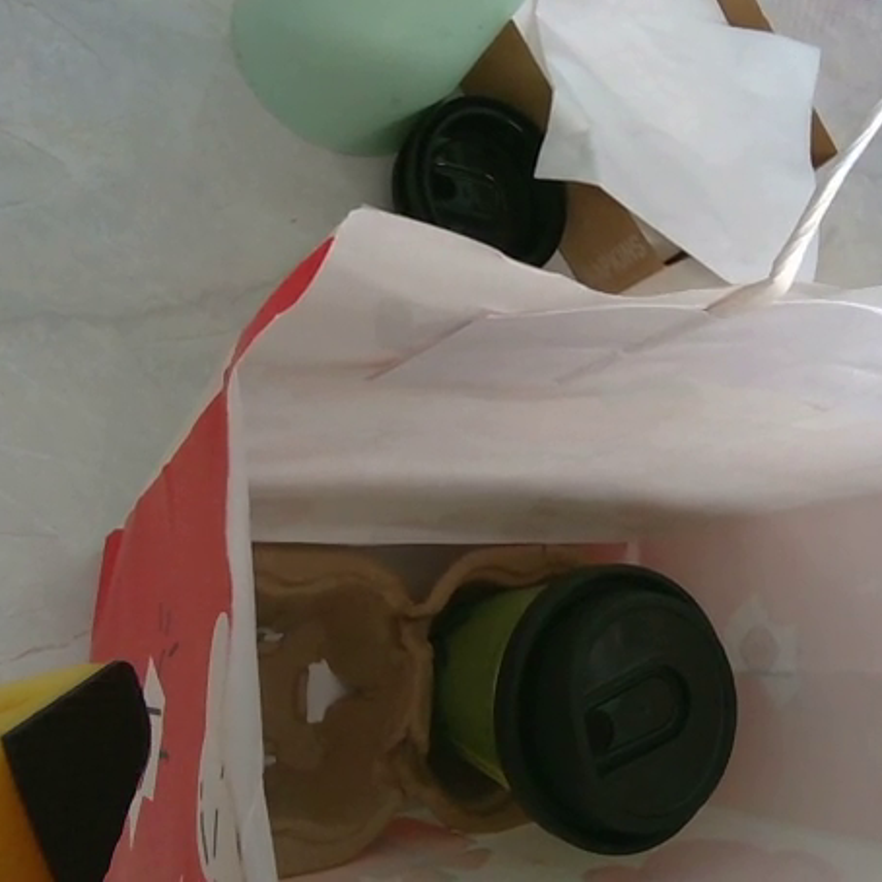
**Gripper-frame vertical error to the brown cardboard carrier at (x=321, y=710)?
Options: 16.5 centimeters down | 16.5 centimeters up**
16.5 centimeters down

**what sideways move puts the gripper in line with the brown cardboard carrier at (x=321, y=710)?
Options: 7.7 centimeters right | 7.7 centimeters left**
7.7 centimeters left

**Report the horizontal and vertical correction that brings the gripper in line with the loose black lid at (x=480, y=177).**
1.6 centimeters left; 1.3 centimeters up

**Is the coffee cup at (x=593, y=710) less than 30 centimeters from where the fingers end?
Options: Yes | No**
Yes

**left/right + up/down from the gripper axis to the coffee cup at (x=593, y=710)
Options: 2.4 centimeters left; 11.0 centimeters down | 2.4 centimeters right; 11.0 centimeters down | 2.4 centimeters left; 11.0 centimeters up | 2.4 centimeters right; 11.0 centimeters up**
2.4 centimeters right; 11.0 centimeters down

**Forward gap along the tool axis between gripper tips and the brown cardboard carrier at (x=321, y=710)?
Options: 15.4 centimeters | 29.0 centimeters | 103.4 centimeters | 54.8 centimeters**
15.4 centimeters

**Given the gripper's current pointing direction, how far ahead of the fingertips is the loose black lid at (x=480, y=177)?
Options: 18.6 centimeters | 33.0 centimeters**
33.0 centimeters

